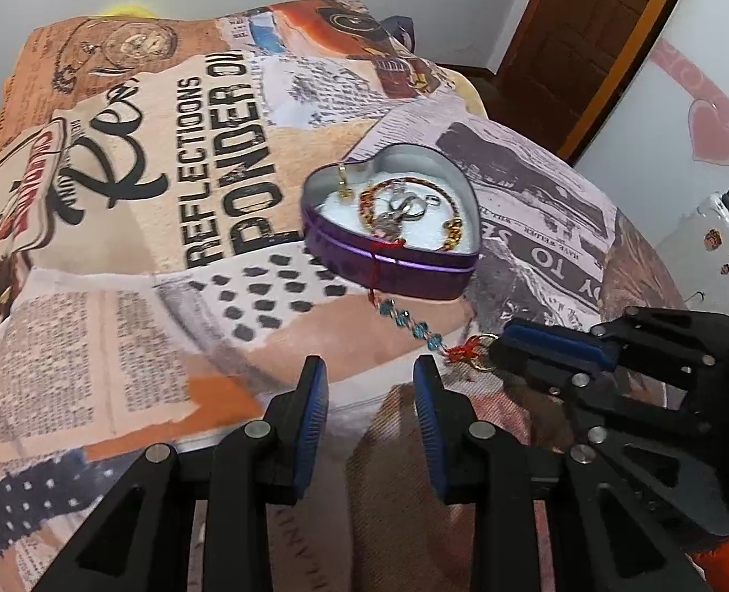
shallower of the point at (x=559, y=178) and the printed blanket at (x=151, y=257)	printed blanket at (x=151, y=257)
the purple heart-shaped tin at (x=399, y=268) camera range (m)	0.163
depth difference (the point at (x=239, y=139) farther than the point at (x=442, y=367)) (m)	0.066
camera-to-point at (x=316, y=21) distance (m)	0.496
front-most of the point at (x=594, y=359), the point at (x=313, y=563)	point at (x=313, y=563)
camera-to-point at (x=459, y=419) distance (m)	0.086
